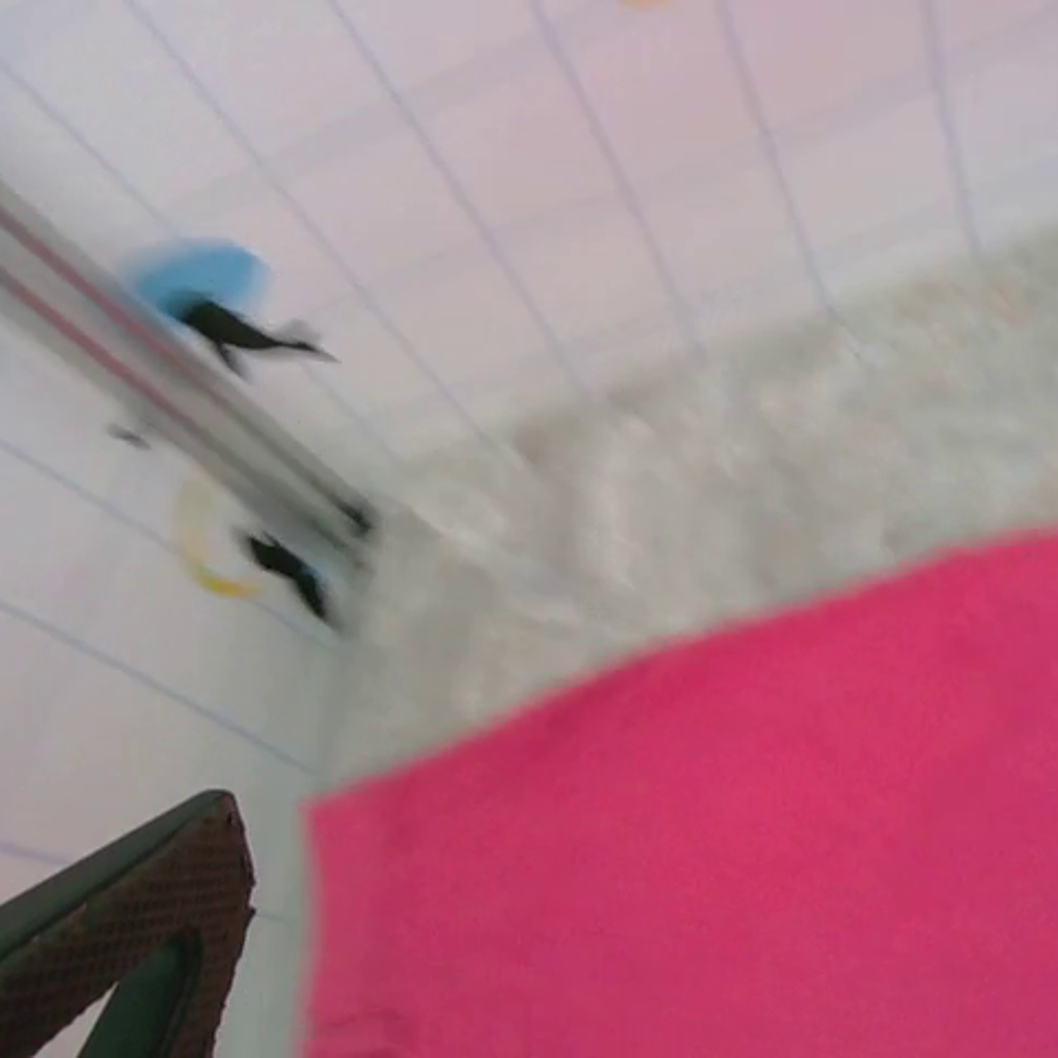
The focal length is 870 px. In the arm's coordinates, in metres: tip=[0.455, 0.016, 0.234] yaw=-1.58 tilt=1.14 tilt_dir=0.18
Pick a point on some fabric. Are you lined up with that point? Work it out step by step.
Fabric: pixel (785, 836)
Going straight down, the gripper lands at: (951, 1048)
Offset right in the picture ≈ -0.046 m
Offset up in the picture ≈ 0.072 m
Picture right, in the arm's axes = (cos(yaw), sin(yaw)) = (cos(-1.58), sin(-1.58)) = (-0.009, -1.000)
Picture up, in the arm's axes = (-sin(yaw), cos(yaw)) = (1.000, -0.009)
Move = offset right × picture right + offset up × picture up = -0.046 × (-0.009, -1.000) + 0.072 × (1.000, -0.009) = (0.072, 0.045) m
Goal = tip + move = (0.455, 0.016) + (0.072, 0.045) = (0.527, 0.061) m
Length of the move = √(0.072² + 0.045²) = 0.085 m
Lined up (within 0.02 m)? 0.085 ≥ 0.02, so no
